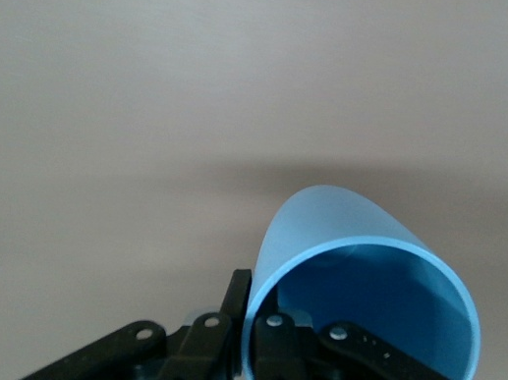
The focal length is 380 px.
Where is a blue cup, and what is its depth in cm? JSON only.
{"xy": [340, 261], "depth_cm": 23.4}
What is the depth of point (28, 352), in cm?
39.5
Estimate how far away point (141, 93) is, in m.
0.349
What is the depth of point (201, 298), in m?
0.389
